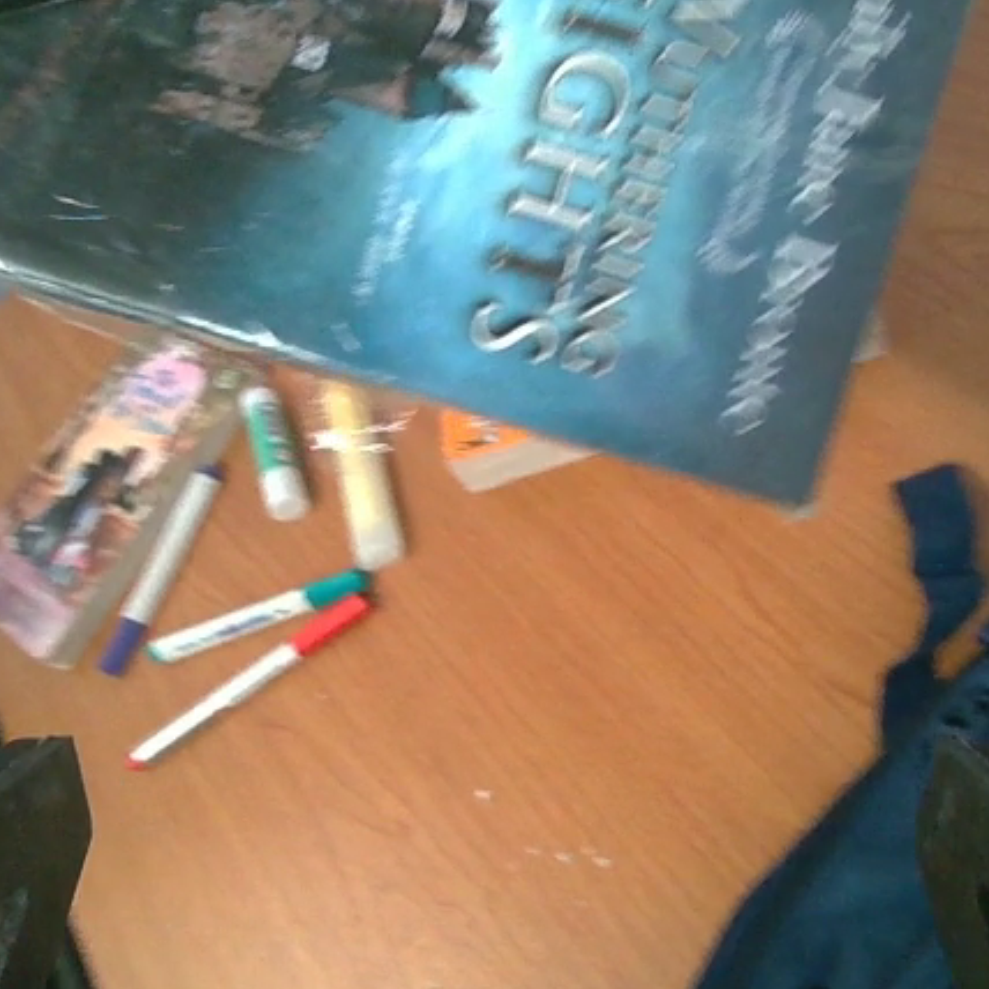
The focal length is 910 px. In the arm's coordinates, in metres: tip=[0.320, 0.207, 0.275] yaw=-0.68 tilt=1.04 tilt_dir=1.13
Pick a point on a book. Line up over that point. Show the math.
Book: pixel (560, 176)
Spot straight below the gripper: (780, 942)
Error right in the image ≈ -0.002 m
Error up in the image ≈ 0.132 m
Image right, in the arm's axes = (cos(yaw), sin(yaw)) = (cos(-0.68), sin(-0.68)) = (0.778, -0.629)
Image up, in the arm's axes = (-sin(yaw), cos(yaw)) = (0.629, 0.778)
Move = error right × image right + error up × image up = -0.002 × (0.778, -0.629) + 0.132 × (0.629, 0.778) = (0.081, 0.104) m
New position = tip + move = (0.320, 0.207) + (0.081, 0.104) = (0.401, 0.311) m
Distance to move = √(0.081² + 0.104²) = 0.132 m
Already lined up (within 0.02 m)? 0.132 ≥ 0.02, so no
